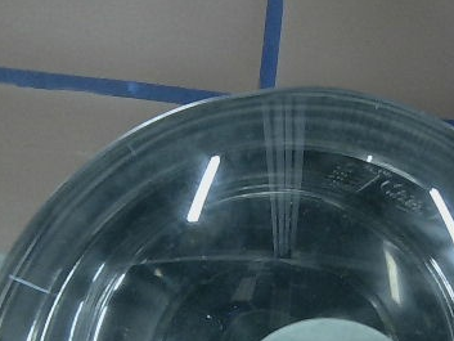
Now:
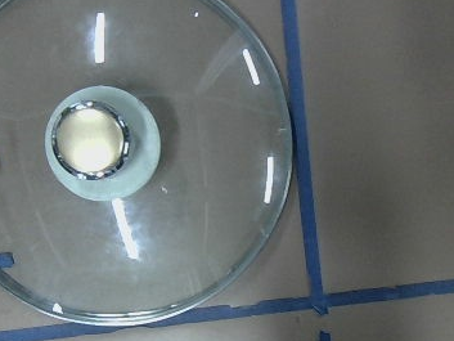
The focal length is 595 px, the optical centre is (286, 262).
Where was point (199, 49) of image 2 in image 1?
out of view
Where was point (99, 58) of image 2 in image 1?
out of view
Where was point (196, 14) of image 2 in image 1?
out of view
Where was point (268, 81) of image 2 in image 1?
out of view
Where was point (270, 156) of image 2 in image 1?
out of view
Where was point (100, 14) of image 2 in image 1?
out of view
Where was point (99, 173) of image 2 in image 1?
out of view
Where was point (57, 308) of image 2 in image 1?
out of view
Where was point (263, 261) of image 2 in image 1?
out of view
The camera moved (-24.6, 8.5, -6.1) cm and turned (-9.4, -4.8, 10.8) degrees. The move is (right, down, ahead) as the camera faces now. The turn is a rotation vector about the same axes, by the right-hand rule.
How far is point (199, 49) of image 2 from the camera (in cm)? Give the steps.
Same point in image 1: out of view, so can't triangulate
Estimated depth ≈ 39.5 cm
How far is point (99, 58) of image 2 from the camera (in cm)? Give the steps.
Same point in image 1: out of view, so can't triangulate
Estimated depth ≈ 39.3 cm
